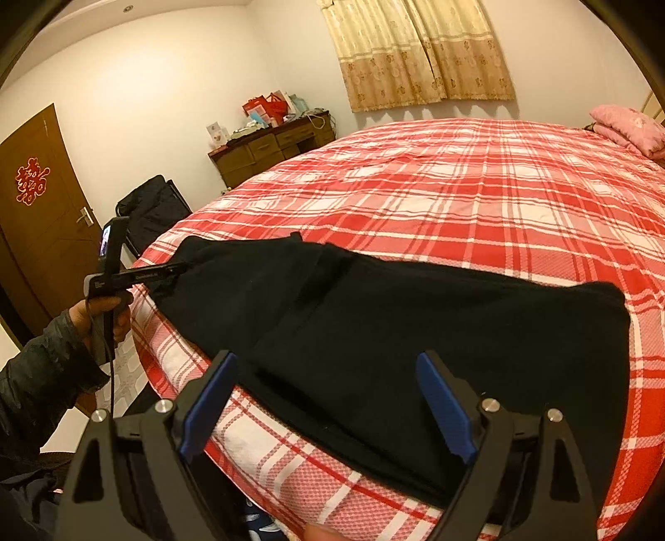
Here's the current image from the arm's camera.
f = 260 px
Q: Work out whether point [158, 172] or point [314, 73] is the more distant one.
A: As for point [158, 172] and point [314, 73], the farther away is point [314, 73].
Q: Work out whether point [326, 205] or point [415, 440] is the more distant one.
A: As for point [326, 205] and point [415, 440], the farther away is point [326, 205].
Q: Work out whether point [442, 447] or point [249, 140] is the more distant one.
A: As for point [442, 447] and point [249, 140], the farther away is point [249, 140].
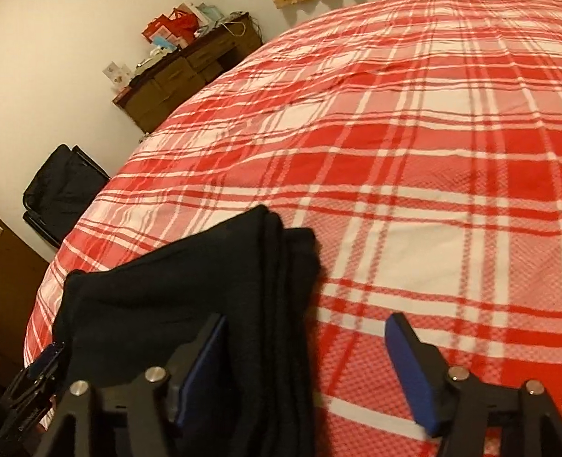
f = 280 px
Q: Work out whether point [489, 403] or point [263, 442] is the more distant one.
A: As for point [489, 403] and point [263, 442], the farther away is point [263, 442].
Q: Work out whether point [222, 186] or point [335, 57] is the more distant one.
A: As for point [222, 186] and point [335, 57], the farther away is point [335, 57].
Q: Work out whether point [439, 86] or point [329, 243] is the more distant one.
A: As for point [439, 86] and point [329, 243], the farther away is point [439, 86].
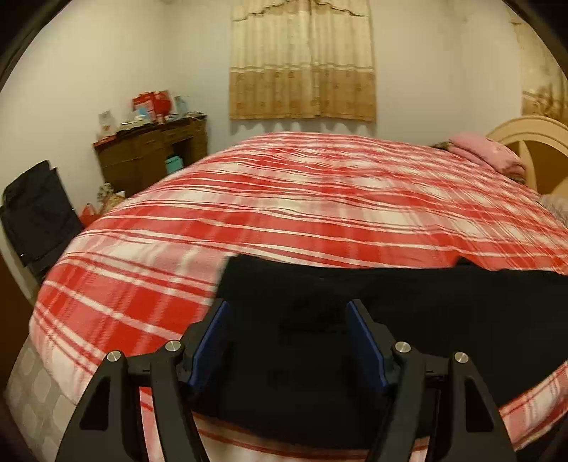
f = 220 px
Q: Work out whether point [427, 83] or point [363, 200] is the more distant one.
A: As for point [427, 83] and point [363, 200], the farther away is point [427, 83].
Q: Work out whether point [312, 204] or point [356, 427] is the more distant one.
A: As for point [312, 204] and point [356, 427], the farther away is point [312, 204].
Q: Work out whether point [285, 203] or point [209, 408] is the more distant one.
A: As for point [285, 203] and point [209, 408], the farther away is point [285, 203].
